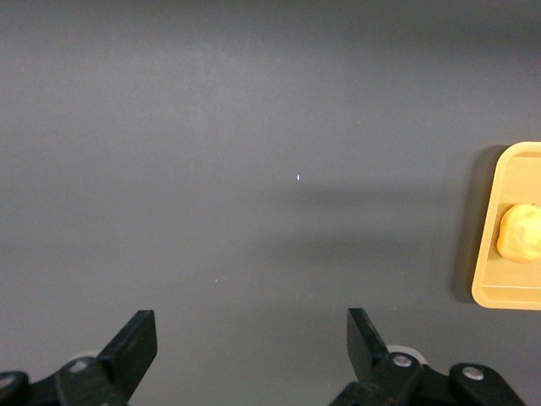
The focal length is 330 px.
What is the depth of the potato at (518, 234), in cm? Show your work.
Actual size ~ 8.7 cm
Edges: (518, 204), (518, 261)
Size in the image = 261 - 204 = 57 px
Distance from the camera = focal length * actual size / size in the image = 330 * 8.7 / 57 = 50.4 cm
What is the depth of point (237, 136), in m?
0.492
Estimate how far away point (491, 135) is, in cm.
48.3
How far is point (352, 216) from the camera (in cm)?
51.8
